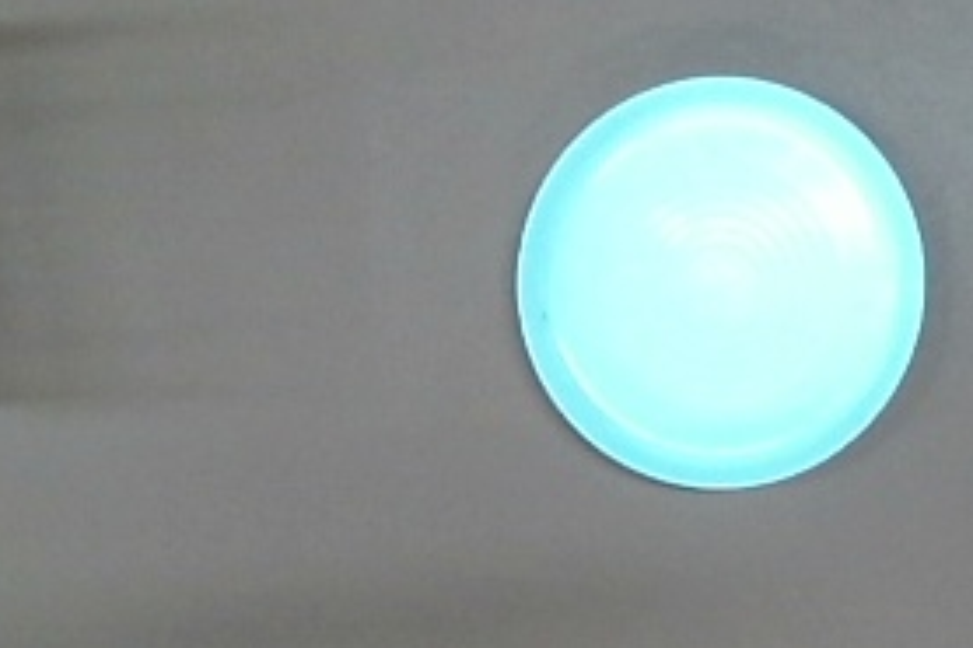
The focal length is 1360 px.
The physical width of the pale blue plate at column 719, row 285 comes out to 185 mm.
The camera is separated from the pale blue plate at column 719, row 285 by 631 mm.
